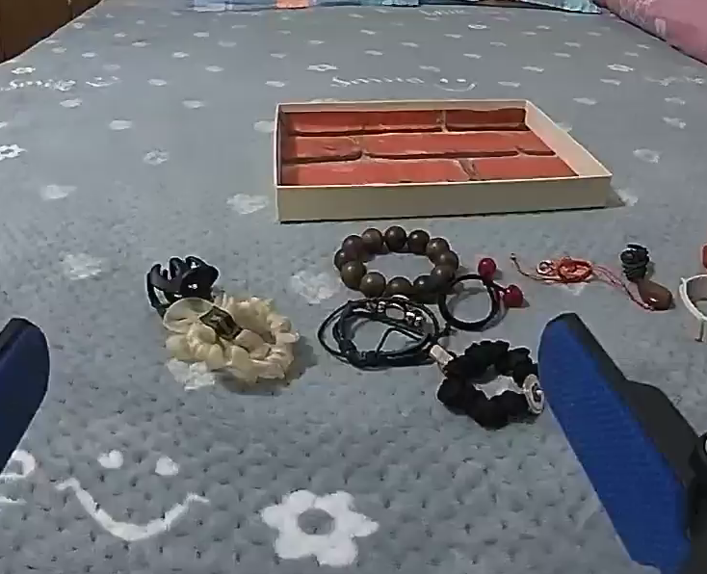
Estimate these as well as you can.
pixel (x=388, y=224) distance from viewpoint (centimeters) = 53
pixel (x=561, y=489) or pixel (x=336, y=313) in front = pixel (x=561, y=489)
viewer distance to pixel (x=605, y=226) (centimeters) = 53
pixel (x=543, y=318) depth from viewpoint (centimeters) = 42
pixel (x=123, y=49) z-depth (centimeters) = 111
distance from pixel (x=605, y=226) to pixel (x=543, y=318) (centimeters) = 17
